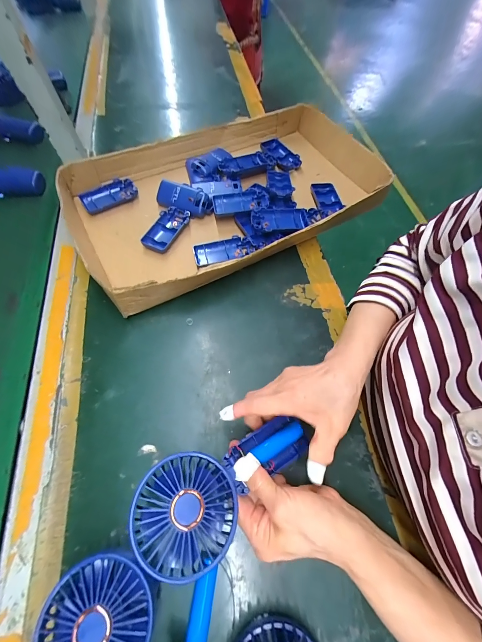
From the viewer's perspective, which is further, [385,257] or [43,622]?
[385,257]

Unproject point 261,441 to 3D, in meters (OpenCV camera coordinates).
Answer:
(0.022, 0.129, 0.280)

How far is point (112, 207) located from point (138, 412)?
36.8cm

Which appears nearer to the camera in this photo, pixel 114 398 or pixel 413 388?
pixel 413 388

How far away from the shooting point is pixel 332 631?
239 millimetres

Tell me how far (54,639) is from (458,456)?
1.116 ft

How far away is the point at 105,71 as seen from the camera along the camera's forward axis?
29.02 inches

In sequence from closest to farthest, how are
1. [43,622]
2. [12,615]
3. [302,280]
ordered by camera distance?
[43,622]
[12,615]
[302,280]

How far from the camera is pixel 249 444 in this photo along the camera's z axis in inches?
10.90

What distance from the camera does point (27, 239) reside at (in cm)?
51.9

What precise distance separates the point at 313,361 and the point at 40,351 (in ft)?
1.183

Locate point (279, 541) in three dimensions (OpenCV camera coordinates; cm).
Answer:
(3.1, 17.9, 21.1)

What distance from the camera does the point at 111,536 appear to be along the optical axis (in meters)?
0.260

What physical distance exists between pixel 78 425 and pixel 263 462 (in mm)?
219

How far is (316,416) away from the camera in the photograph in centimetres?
24.5

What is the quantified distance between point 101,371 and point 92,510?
0.147 m

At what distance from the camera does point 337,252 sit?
1.618 meters

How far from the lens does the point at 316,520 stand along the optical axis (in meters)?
0.209

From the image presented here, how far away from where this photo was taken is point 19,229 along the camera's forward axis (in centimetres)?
51.2

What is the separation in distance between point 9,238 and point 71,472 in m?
0.484

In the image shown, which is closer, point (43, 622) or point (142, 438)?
point (43, 622)

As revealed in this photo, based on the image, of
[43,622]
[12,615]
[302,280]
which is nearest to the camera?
[43,622]

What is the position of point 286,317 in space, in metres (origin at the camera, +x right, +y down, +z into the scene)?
(0.067, -0.005, 0.383)
